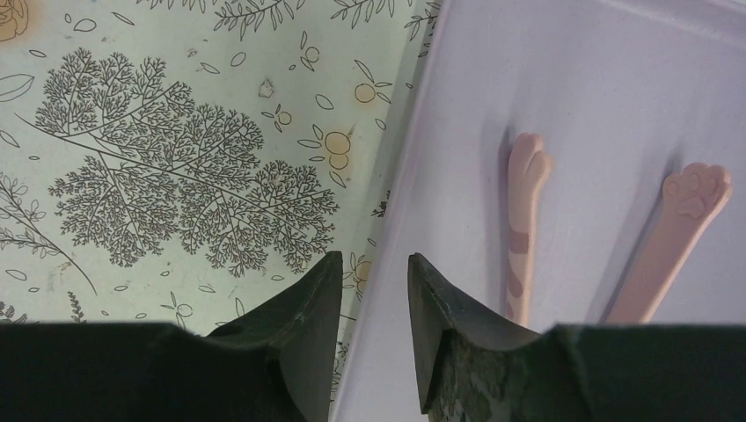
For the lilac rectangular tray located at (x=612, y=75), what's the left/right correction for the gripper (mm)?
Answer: It comes to 104 mm right.
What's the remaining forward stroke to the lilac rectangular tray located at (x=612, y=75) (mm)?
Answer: I'd say 72 mm.
